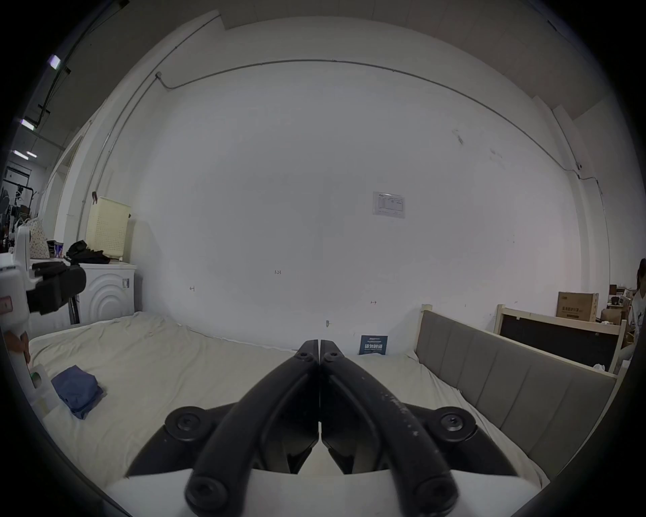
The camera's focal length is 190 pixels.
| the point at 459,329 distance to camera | 67 centimeters. |
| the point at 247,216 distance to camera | 118 centimeters. |
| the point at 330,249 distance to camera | 117 centimeters. |
